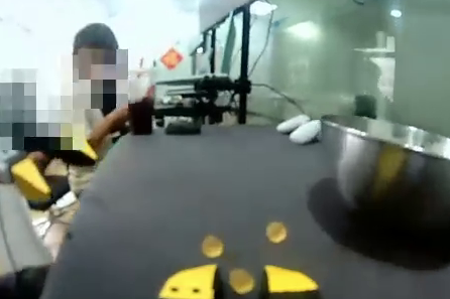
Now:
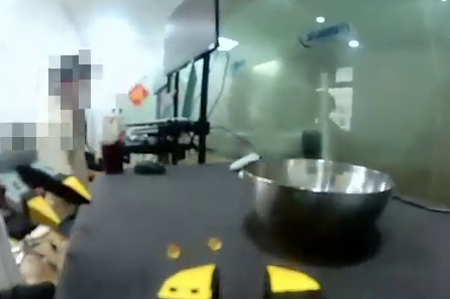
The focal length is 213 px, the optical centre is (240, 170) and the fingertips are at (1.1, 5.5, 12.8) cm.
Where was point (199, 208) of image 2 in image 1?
[245, 175]
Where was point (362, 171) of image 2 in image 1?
out of view
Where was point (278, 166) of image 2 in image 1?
[362, 123]
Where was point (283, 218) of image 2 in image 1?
[372, 189]
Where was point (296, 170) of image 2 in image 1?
[381, 132]
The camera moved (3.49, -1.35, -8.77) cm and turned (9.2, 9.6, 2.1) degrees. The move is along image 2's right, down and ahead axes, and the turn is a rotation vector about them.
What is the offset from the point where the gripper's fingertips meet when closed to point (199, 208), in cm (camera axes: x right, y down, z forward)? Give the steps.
Same point in image 1: (245, 175)
Lens distortion: too large to triangulate
Depth ≈ 36.6 cm
Right of the camera ≈ -7.3 cm
Down from the camera ≈ 6.8 cm
Offset = (right, down, depth) - fingertips = (-7.3, 6.8, 36.6) - (1.1, 5.5, 12.8) = (-8.4, 1.3, 23.8) cm
Would closing now pinch that exact spot? no
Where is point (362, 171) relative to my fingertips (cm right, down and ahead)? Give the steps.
Same point in image 1: out of view, so can't triangulate
Depth ≈ 29.6 cm
Right of the camera ≈ 19.3 cm
Down from the camera ≈ 0.2 cm
Offset = (right, down, depth) - fingertips = (19.3, 0.2, 29.6) - (1.1, 5.5, 12.8) = (18.2, -5.3, 16.8) cm
Would closing now pinch that exact spot? no
